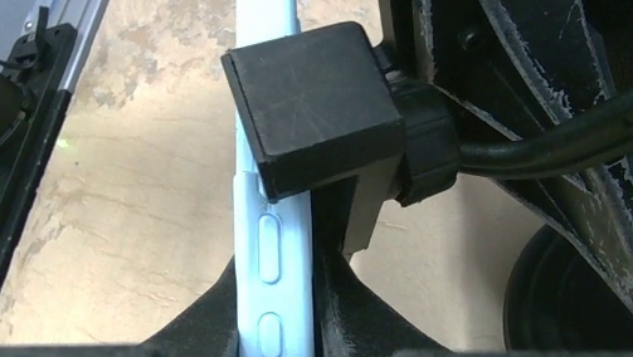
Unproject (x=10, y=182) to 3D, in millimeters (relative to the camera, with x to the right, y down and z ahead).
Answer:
(-202, 3, 352)

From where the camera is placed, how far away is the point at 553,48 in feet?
0.321

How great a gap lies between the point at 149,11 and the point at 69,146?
108mm

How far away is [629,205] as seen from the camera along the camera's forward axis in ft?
0.359

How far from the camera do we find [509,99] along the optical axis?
0.118 m

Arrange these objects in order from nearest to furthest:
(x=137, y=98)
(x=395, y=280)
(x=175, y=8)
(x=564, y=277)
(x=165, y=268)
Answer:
(x=564, y=277)
(x=395, y=280)
(x=165, y=268)
(x=137, y=98)
(x=175, y=8)

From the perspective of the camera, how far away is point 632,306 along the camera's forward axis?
0.124m

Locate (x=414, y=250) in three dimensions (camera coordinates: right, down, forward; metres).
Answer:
(0.039, 0.029, 0.221)

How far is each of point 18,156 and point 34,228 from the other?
0.057 m

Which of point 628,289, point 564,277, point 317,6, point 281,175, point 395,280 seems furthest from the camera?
point 317,6

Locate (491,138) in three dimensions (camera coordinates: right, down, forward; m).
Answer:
(0.039, -0.009, 0.124)

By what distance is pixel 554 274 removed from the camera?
0.627 feet

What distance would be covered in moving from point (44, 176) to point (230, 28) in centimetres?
15.7

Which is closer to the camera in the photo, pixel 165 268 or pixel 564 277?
pixel 564 277

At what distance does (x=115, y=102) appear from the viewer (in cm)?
35.0

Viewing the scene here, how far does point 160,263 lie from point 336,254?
181 millimetres

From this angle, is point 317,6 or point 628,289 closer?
point 628,289

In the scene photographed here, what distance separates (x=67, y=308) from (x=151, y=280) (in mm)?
59

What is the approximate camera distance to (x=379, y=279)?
22.1 cm

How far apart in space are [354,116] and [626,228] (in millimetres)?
67

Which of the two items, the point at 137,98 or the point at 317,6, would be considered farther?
the point at 137,98

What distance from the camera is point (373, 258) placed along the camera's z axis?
0.227 meters

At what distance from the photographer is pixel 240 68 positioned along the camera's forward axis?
3.40 inches
